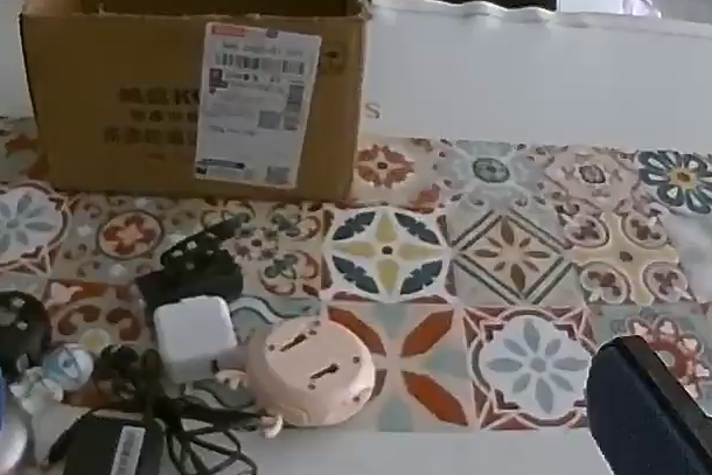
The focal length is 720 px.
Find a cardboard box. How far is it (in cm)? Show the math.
Pixel: (124, 22)
Endpoints: (25, 60), (362, 73)
Apparent span = √((362 − 25)² + (73 − 60)²) = 337 px
True span ≈ 23.2 cm
Distance from the camera = focal length × true span / apparent span = 720 × 23.2 / 337 = 49.6 cm
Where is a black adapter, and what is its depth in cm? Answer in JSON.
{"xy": [111, 454], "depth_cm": 32.8}
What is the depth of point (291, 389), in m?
0.360
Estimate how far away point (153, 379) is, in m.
0.394
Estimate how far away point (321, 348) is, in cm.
38.6
